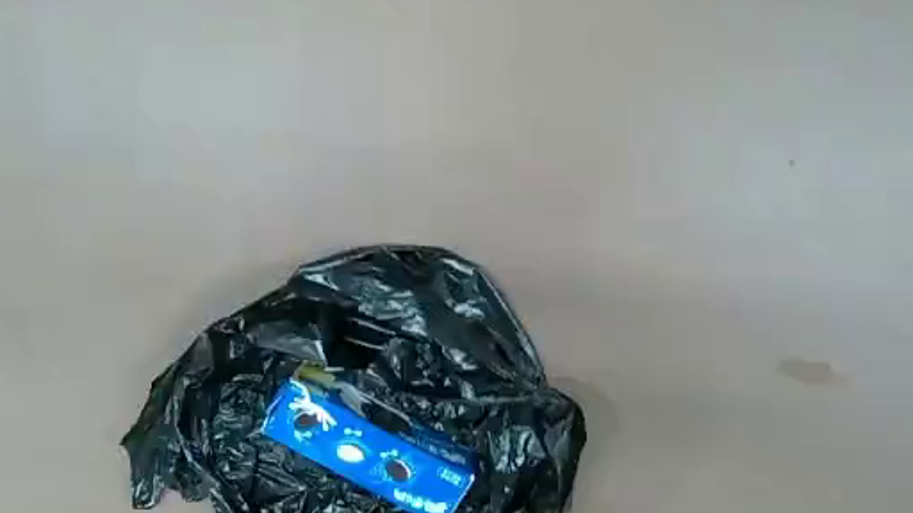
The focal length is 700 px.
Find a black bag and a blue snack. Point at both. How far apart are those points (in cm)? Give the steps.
Black bag: pixel (448, 358), depth ≈ 52.3 cm
Blue snack: pixel (368, 444), depth ≈ 57.1 cm
Offset across the image ≈ 9.8 cm
Depth offset = 57.1 − 52.3 = 4.8 cm
Straight-line distance = √(offset across the image² + depth offset²) = √(9.8² + 4.8²) = 10.9 cm
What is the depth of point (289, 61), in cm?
57.6
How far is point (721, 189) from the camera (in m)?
0.60
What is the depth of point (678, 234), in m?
0.61
